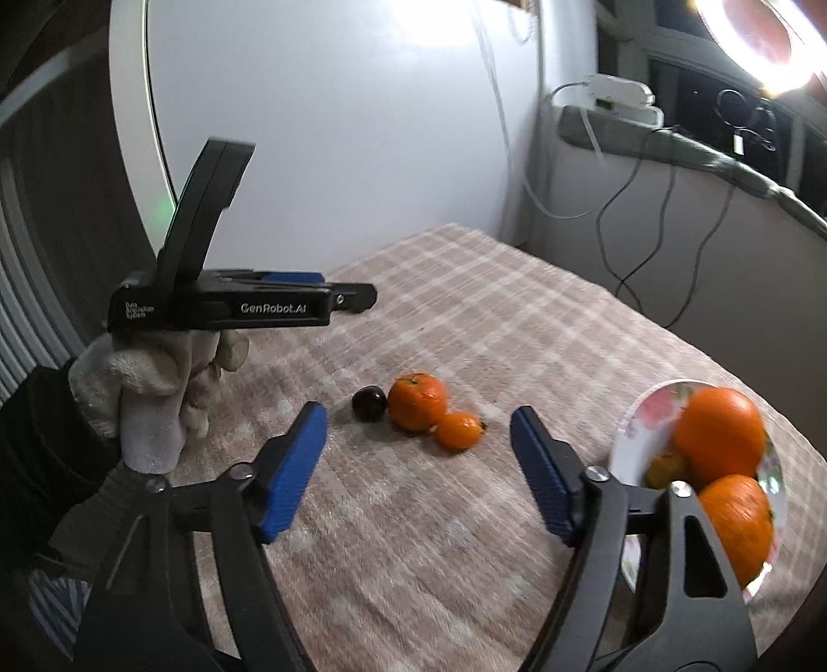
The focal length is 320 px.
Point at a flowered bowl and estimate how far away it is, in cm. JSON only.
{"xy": [644, 432], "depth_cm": 15.9}
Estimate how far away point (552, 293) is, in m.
0.314
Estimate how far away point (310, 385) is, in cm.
23.9
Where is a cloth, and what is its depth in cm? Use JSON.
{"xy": [417, 556], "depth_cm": 14.0}
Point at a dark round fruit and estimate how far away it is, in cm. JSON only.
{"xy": [368, 402], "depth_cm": 20.8}
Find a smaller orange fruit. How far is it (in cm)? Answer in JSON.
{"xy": [460, 430], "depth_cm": 18.8}
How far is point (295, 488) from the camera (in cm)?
7.8
